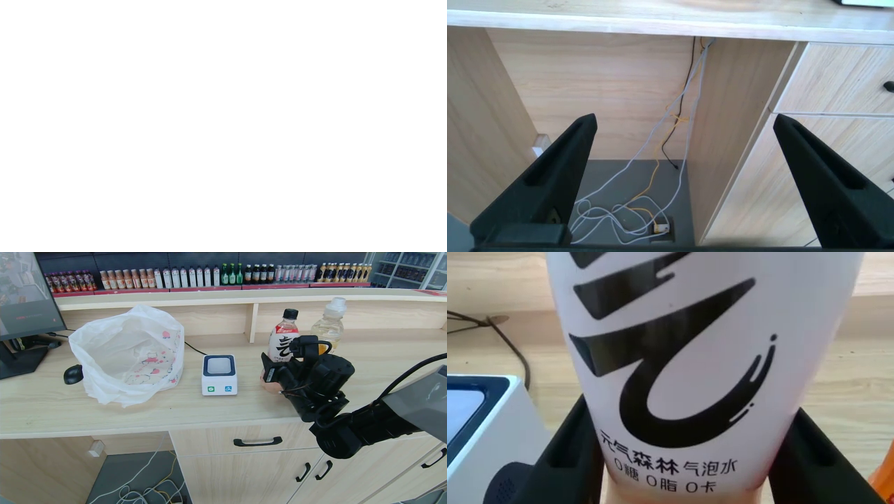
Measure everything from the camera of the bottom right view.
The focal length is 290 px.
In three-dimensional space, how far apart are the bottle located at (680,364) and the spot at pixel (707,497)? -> Straight line: 4.4 centimeters.
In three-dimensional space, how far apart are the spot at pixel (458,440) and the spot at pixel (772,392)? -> Straight line: 15.3 centimeters.
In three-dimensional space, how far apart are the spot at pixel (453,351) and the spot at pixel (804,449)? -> Straight line: 45.5 centimeters.
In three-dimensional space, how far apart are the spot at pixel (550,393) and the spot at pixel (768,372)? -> Straight line: 26.5 centimeters.
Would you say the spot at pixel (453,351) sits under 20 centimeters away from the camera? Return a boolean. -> false
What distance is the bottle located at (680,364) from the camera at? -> Looks like 5.8 centimeters.
